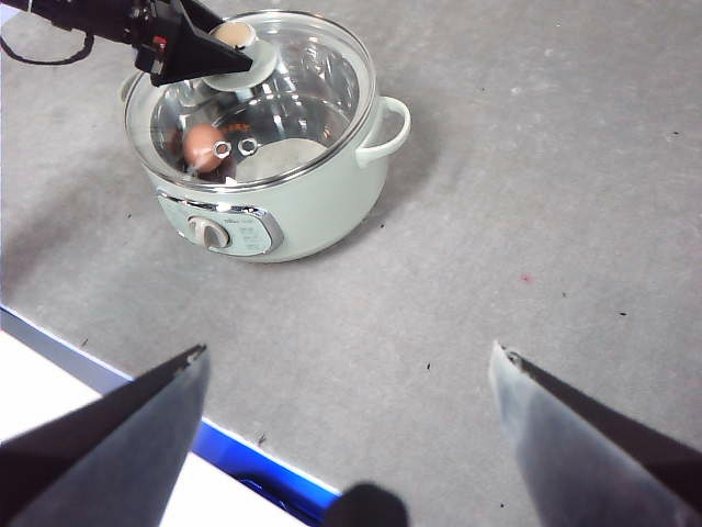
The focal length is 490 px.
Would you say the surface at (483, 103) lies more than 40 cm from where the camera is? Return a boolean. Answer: True
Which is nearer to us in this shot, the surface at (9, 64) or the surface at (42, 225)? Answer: The surface at (42, 225).
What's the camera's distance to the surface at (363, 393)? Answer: 44 cm.
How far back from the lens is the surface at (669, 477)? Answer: 7 cm.
